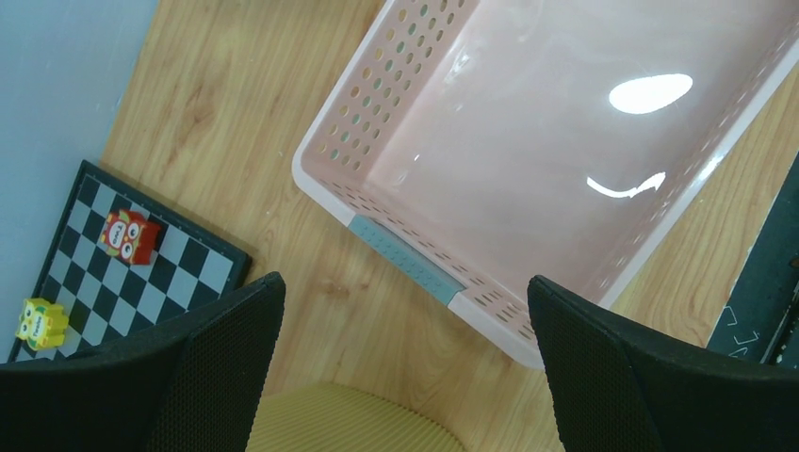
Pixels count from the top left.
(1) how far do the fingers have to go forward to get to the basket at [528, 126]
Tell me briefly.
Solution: Around 185 mm to go.
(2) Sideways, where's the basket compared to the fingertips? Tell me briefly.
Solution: I'd say 92 mm right.
